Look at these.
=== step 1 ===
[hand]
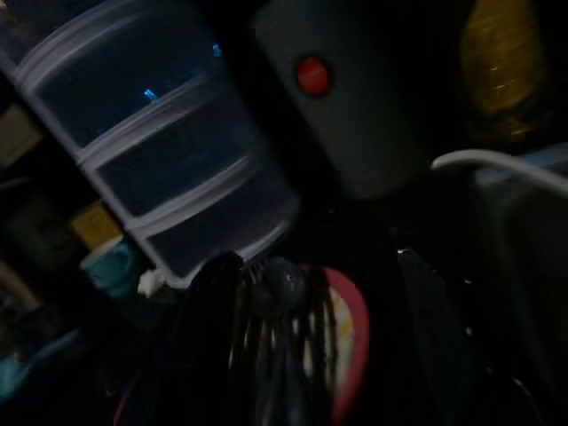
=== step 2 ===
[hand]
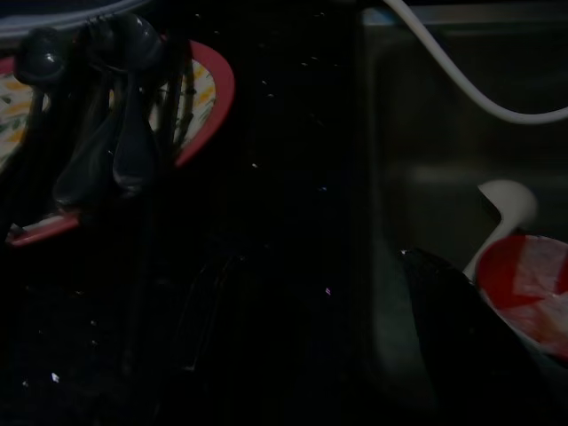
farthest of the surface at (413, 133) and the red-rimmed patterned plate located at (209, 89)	surface at (413, 133)
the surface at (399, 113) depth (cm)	36.1
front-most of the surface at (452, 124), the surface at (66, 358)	surface at (66, 358)
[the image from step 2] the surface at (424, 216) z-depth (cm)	42.0
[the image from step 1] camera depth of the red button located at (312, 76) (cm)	38.1
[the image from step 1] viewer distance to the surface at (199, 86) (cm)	40.4
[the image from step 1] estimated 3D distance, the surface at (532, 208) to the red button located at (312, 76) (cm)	25.3
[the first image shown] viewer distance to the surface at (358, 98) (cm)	37.5
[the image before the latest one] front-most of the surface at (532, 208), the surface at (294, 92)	surface at (532, 208)
